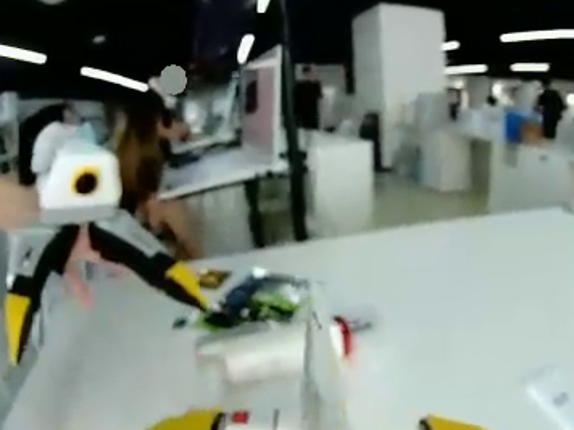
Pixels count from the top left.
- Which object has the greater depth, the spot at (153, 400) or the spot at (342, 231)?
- The spot at (342, 231).
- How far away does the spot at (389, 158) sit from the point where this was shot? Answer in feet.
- 14.6 ft.
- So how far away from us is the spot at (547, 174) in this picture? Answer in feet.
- 6.4 ft.
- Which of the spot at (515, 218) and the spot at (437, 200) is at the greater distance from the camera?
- The spot at (437, 200).
